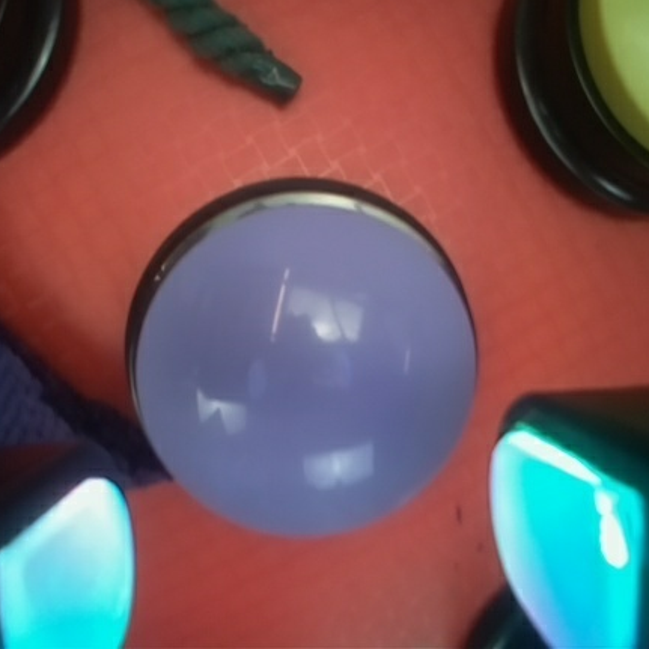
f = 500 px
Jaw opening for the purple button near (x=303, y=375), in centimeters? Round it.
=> 7
